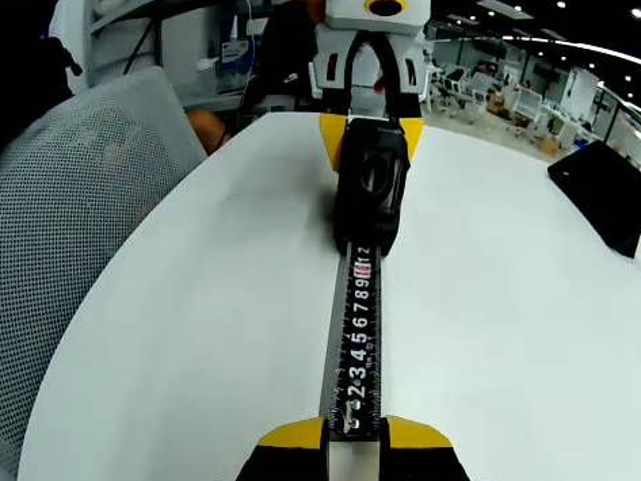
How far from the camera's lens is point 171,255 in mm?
209

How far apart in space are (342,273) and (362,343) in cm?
6.7

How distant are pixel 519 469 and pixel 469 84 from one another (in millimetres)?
4708

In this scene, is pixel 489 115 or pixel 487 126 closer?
pixel 487 126

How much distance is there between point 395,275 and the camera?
19.6 cm

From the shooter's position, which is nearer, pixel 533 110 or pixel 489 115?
pixel 533 110

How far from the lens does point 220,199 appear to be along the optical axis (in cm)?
27.1

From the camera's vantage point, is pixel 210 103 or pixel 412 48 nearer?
pixel 412 48

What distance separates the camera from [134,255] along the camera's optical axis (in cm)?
20.9

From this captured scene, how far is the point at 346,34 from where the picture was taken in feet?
0.64

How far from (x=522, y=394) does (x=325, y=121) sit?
240 mm

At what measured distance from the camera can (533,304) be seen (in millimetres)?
176

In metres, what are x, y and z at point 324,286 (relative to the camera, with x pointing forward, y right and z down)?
(0.187, 0.003, 0.030)

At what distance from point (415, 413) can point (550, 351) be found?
11.7 cm

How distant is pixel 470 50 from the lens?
3.94 metres

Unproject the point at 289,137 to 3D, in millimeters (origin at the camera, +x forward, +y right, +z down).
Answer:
(408, -49, -154)

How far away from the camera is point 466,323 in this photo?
6.48 inches

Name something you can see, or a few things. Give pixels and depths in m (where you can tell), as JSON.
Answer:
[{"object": "mesh chair", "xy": [56, 232]}, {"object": "case", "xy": [369, 189], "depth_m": 0.176}]
